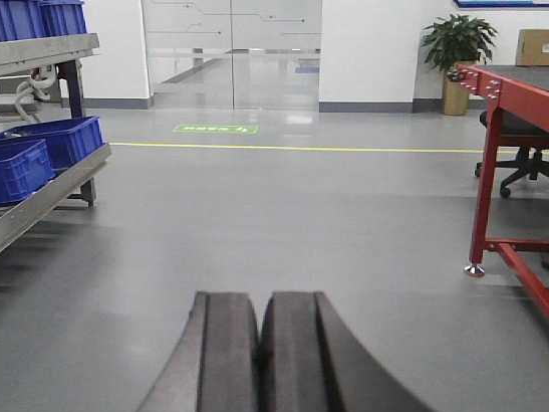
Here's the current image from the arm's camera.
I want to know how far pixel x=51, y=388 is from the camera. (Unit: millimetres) Depth: 1440 mm.
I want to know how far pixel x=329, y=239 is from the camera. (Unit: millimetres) Depth: 2338 mm.
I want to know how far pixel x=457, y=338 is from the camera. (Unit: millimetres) Depth: 1659 mm.
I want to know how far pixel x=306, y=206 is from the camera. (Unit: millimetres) Depth: 2733 mm.
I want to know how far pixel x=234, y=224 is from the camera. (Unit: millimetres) Depth: 2506 mm.
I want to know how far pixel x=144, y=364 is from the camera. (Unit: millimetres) Depth: 1535 mm.
